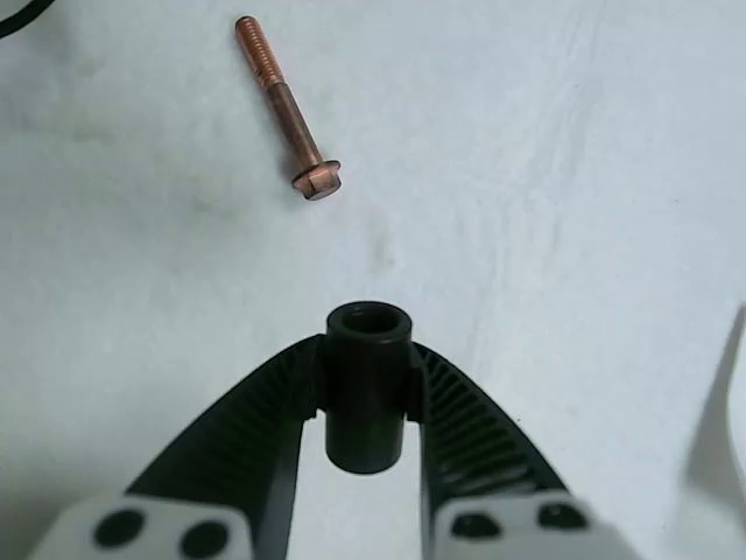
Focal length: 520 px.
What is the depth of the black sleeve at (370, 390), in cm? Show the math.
Actual size ≈ 4.3 cm
Edges: (370, 301), (370, 474)
Apparent size = 474 - 301 = 173 px
Depth = focal length · actual size / apparent size = 520 · 4.3 / 173 = 12.9 cm
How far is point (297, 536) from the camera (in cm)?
21.0
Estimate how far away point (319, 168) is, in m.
0.194
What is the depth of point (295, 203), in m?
0.209
